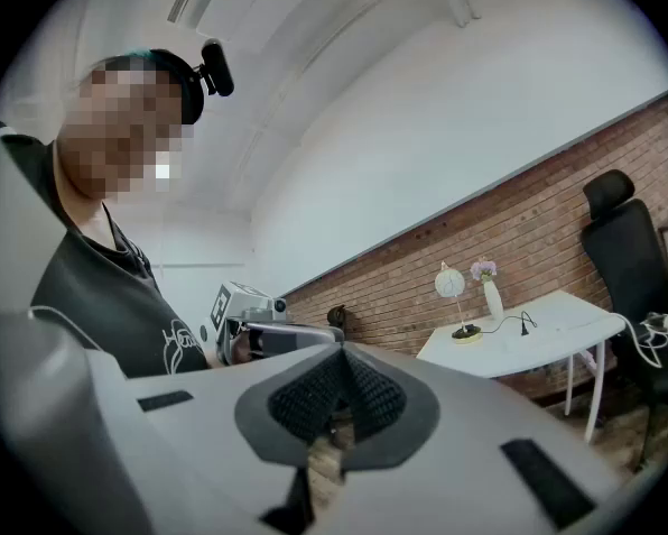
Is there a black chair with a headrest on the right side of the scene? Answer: Yes, a black chair with a headrest is visible on the right side.
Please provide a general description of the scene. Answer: The photograph shows an indoor room through a wide-angle lens, with a gripper in the foreground and a person in a dark top on the left. On the right, a white table holds a vase of flowers and a round object on a thin stand, and a black office chair stands nearby. The wall behind them is white above and brick below.
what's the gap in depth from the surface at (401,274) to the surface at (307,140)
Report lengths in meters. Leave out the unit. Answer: 0.475
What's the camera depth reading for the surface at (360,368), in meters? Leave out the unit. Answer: 0.090
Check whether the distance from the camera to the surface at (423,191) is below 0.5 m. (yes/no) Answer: no
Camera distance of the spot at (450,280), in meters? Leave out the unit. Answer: 0.633
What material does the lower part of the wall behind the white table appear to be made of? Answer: Reddish-brown brick
